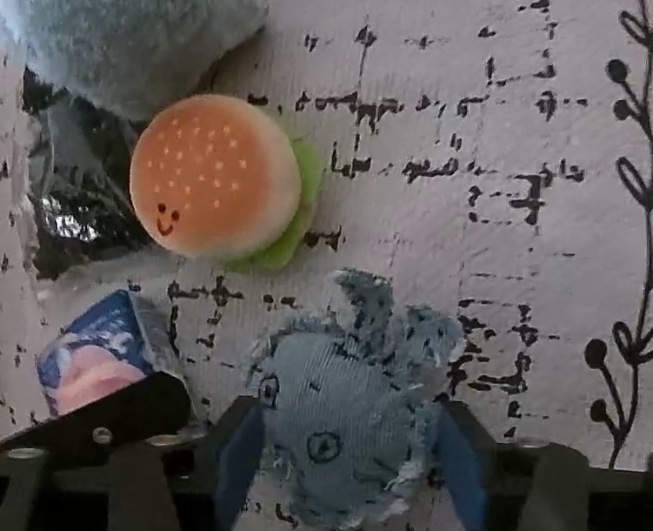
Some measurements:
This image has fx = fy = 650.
Which lies at a shorter distance from the camera: the fluffy blue plush at (122, 5) or the surface at (243, 367)? the fluffy blue plush at (122, 5)
Where in the image do you see a burger plush, and how far from the camera (in cm)? (213, 188), 17.8 centimetres
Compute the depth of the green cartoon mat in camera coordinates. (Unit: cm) There isn't a green cartoon mat in this view.
the depth at the frayed denim plush at (352, 423), in cm? 13.1 centimetres
Give a pixel on a tissue pack, and its distance along the optical axis in cm. (104, 353), 19.8 centimetres
